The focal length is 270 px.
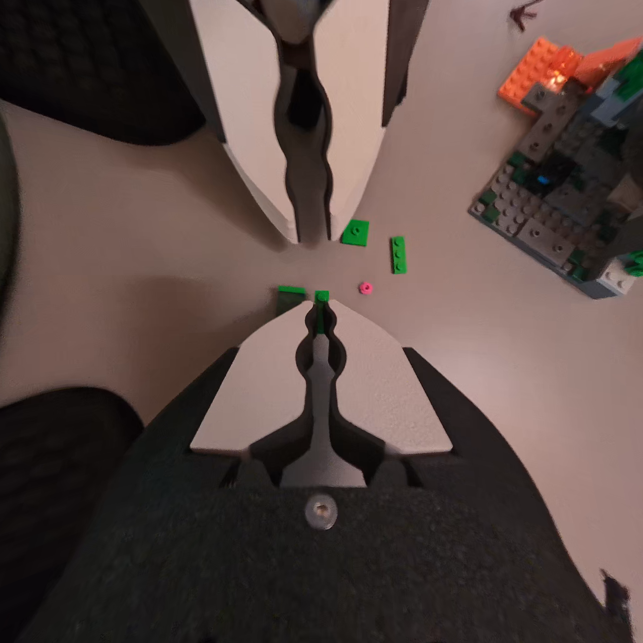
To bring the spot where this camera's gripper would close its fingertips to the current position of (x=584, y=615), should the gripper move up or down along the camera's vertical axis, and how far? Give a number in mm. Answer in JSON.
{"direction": "down", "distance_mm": 53}

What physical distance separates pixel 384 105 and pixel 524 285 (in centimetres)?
13.8

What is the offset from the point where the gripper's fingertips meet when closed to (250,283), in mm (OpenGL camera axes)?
(-46, 16, -32)

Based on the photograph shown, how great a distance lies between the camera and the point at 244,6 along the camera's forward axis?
0.298ft

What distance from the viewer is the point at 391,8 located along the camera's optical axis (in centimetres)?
9.2

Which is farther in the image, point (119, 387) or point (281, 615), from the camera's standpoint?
point (119, 387)

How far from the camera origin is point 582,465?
0.531 ft

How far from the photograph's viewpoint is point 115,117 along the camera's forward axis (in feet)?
0.56

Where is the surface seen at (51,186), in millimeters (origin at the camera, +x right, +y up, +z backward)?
(-183, 92, -183)

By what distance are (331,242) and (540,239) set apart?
0.13 m

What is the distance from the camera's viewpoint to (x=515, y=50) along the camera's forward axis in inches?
7.37

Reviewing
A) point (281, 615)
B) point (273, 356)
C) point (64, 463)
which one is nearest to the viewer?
point (281, 615)

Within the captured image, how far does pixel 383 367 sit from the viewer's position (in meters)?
0.09

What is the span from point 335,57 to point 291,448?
5.28 inches

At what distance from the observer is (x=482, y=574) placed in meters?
0.04

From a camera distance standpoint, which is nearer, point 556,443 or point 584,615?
point 584,615

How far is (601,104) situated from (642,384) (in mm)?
175

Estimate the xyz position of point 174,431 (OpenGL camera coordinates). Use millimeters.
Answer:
(-37, -28, -68)

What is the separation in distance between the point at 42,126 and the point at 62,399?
18.8 cm

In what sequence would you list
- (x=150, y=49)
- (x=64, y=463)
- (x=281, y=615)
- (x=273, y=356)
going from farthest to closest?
(x=150, y=49)
(x=64, y=463)
(x=273, y=356)
(x=281, y=615)

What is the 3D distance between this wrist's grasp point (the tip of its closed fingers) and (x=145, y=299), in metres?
0.12

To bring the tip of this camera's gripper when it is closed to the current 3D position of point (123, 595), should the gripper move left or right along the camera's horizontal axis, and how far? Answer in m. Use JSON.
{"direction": "left", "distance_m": 0.030}

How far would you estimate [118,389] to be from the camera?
170 millimetres

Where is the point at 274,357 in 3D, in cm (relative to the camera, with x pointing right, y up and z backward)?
(-1.6, -1.2, -9.1)

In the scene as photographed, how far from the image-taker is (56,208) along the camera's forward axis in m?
0.18

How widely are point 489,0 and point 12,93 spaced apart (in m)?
0.33

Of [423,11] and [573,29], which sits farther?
[573,29]
